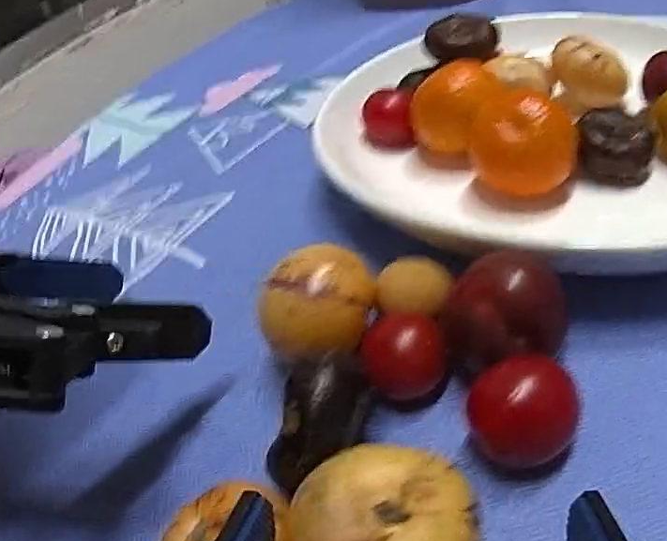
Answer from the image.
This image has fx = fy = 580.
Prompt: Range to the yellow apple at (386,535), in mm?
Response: approx. 117 millimeters

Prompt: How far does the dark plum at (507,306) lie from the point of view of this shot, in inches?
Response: approx. 6.4 inches

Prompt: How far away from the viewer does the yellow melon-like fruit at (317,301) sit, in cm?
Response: approx. 18.0 centimeters

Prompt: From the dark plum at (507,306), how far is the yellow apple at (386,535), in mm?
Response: approx. 78 millimeters

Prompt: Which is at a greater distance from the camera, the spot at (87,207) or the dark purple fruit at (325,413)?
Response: the spot at (87,207)

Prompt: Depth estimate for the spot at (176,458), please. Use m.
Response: approx. 0.192 meters

